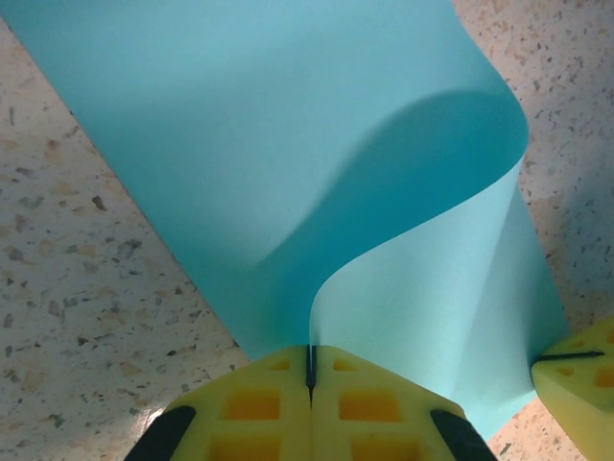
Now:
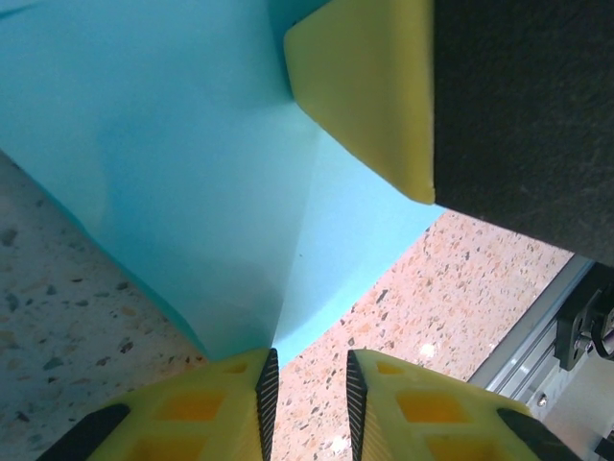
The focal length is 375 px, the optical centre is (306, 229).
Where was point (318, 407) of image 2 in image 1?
out of view
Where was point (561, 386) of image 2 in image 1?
out of view
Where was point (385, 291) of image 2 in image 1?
[508, 444]
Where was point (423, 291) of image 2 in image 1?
[550, 448]
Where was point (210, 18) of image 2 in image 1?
[381, 260]
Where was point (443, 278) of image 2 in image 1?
hidden
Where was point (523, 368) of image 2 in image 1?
out of view
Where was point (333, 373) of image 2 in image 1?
out of view
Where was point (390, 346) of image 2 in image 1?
out of view
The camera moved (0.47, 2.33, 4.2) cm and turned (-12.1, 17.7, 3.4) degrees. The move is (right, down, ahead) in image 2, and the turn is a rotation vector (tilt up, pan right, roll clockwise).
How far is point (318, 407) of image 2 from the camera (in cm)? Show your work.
In image 1: out of view, so can't triangulate
Estimated depth ≈ 12.3 cm
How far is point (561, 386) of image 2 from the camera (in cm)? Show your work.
In image 1: out of view, so can't triangulate
Estimated depth ≈ 30.9 cm
